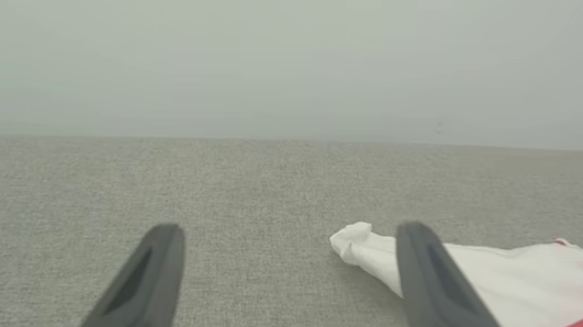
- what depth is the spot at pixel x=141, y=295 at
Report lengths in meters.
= 0.081
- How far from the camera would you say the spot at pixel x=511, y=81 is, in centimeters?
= 61.5
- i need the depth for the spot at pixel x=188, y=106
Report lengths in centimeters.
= 59.5
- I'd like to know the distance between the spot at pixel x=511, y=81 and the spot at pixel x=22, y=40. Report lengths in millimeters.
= 521
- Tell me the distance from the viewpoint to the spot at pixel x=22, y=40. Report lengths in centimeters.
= 54.5
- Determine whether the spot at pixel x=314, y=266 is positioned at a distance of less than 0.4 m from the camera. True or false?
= true
